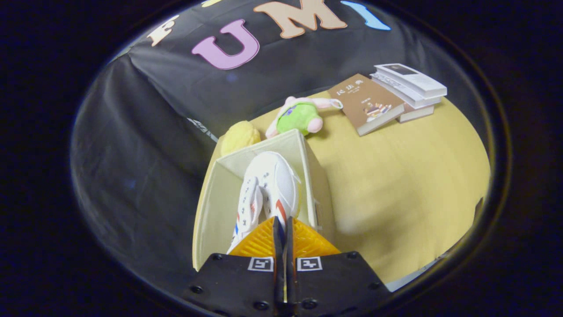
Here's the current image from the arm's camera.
1. What's farther from the viewpoint: point (340, 106) or point (214, 84)?
point (214, 84)
2. What depth would a depth sensor at the camera report for point (259, 74), in cm? Number only.
56.6
3. Camera distance of point (273, 95), in cm? Number only.
67.6
4. Camera distance of point (222, 134), in cm? Number only.
85.1
5. Camera-to-point (252, 58) range, in cm? Number only.
48.4
6. Measure point (222, 134) to point (340, 106), straight line. Report lengths in cm. Number only.
73.5
